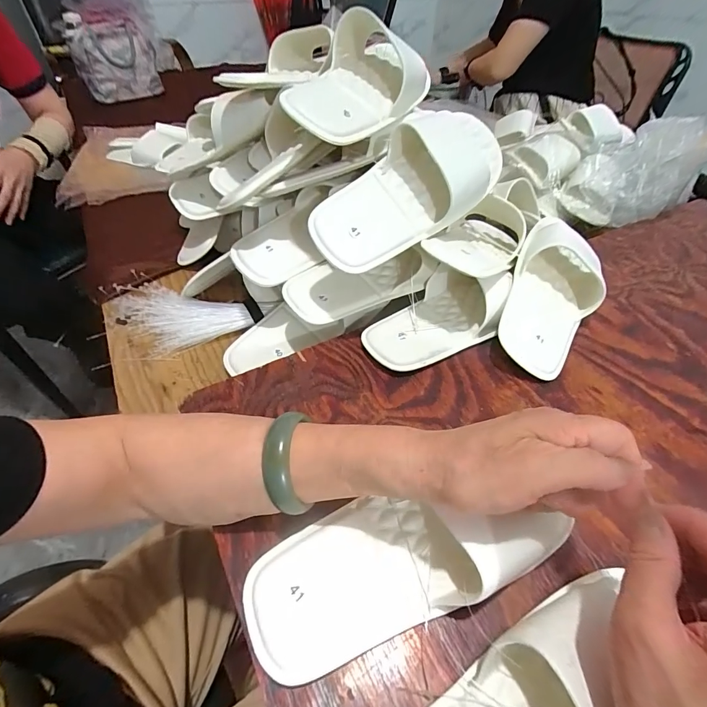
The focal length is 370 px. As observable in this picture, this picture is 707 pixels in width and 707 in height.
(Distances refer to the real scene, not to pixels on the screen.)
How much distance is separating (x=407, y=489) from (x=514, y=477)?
5.5 cm

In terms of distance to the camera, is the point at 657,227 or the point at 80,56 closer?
the point at 657,227

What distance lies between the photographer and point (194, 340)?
46.5 centimetres

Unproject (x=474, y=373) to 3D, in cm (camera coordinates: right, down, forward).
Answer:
(12.3, 2.0, 38.0)

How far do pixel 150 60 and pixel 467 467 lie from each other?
5.602ft

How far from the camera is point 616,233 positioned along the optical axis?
1.943 ft

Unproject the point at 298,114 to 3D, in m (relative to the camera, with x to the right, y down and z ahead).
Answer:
(-0.048, -0.209, 0.328)

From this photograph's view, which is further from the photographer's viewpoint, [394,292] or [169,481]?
[394,292]

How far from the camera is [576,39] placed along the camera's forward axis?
46.92 inches

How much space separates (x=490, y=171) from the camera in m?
0.403

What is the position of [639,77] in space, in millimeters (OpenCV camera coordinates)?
(1086, -1049, 1421)

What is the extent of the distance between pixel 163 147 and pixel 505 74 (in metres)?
1.143

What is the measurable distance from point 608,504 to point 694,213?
715mm

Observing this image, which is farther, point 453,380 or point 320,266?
point 320,266

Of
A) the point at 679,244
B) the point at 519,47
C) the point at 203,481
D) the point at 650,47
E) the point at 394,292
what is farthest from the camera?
the point at 650,47

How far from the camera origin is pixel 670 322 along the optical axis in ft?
1.425

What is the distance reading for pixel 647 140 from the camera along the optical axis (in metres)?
0.587

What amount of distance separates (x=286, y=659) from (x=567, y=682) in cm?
14.3

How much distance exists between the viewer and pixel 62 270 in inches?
35.40

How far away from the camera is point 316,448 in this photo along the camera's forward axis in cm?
22.9

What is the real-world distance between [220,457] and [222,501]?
1.20 inches

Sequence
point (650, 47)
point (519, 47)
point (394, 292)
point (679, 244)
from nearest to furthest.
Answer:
point (394, 292)
point (679, 244)
point (519, 47)
point (650, 47)

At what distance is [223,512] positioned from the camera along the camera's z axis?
0.813ft
